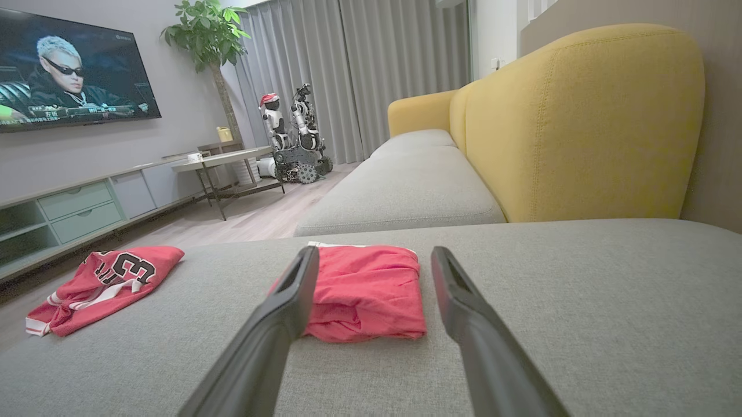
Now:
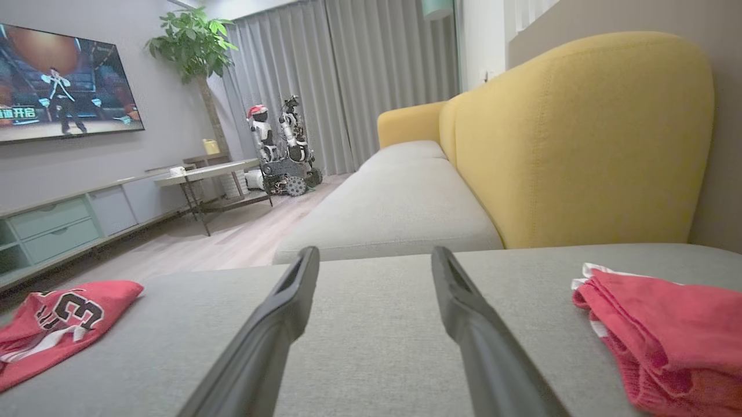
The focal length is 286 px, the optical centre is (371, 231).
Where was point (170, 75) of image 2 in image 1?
[185, 63]
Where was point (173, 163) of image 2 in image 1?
[189, 150]
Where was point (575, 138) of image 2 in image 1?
[574, 121]
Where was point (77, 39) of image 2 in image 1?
[98, 28]
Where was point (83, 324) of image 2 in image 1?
[139, 279]
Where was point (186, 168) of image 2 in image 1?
[203, 154]
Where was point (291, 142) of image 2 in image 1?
[303, 130]
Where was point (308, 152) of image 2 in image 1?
[319, 140]
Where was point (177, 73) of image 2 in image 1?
[192, 61]
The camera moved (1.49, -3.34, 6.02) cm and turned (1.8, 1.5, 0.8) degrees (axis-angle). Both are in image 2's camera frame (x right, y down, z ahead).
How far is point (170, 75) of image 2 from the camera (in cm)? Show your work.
Same point in image 1: (185, 63)
Lens distortion: small
Without the rotation = (185, 63) rotated by (-1.8, -1.5, -0.8) degrees = (175, 75)
Shift in x = 175 − 170 = 5 px, too small to triangulate
Depth by eye ≈ 291.8 cm
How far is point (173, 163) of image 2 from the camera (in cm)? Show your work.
Same point in image 1: (189, 150)
Lens distortion: small
Without the rotation = (189, 150) rotated by (-1.8, -1.5, -0.8) degrees = (179, 161)
Shift in x = 179 − 173 = 6 px, too small to triangulate
Depth by eye ≈ 289.4 cm
